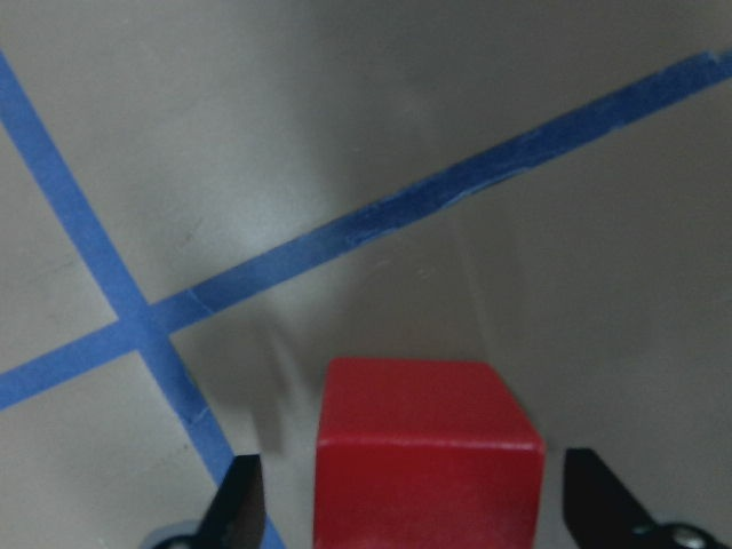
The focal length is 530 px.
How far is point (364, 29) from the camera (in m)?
0.139
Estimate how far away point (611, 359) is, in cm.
16.1
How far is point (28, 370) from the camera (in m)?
0.155
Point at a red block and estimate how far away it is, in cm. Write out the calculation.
Position in the image: (430, 452)
Edge pixels: (317, 453), (542, 453)
Span in the image = 542 - 317 = 225 px
Real span ≈ 4.8 cm
Depth = focal length · real span / span in the image = 530 · 4.8 / 225 = 11.3 cm
